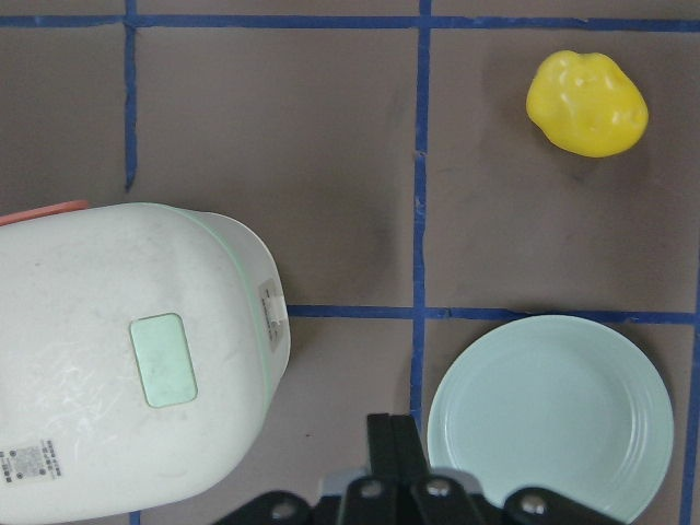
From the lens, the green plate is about 17 inches away.
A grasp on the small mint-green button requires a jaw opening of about 1 inch.
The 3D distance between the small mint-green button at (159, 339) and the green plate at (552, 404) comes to 13 inches.
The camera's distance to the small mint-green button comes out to 10 inches.
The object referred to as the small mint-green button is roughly 2 inches long.
